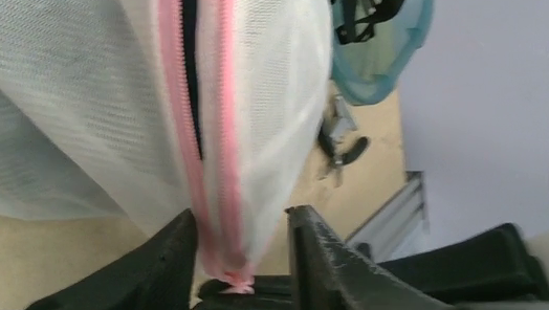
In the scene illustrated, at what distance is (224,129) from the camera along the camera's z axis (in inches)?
4.77

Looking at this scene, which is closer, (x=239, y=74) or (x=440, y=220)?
(x=239, y=74)

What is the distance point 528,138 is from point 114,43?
1.875 feet

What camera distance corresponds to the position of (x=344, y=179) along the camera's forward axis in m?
0.489

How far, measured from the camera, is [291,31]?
0.136 m

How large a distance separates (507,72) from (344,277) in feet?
1.828

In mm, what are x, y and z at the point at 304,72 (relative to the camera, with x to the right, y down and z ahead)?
(10, -27, 146)

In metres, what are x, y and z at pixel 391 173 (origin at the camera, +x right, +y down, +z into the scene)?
(0.153, 0.024, 0.593)

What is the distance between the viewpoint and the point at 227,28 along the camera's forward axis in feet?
0.374

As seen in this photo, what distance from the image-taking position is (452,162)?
2.070ft

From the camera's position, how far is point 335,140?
0.457 m

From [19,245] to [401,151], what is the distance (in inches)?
19.88

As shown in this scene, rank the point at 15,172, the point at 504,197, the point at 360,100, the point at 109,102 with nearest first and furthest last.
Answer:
the point at 109,102 → the point at 15,172 → the point at 360,100 → the point at 504,197

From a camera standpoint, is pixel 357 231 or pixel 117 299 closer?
pixel 117 299

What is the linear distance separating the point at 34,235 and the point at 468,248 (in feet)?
0.671

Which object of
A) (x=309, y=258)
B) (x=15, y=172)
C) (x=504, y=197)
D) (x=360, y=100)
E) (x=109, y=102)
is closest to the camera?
(x=309, y=258)

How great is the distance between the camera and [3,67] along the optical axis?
0.417 feet

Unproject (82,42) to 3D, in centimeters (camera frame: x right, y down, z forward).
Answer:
(-5.5, -3.3, 12.8)

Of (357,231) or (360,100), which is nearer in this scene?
(360,100)

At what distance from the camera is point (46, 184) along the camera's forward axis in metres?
0.173

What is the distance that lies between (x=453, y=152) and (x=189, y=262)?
586 mm

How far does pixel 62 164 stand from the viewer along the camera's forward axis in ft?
0.550

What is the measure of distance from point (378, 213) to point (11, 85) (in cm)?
48.7
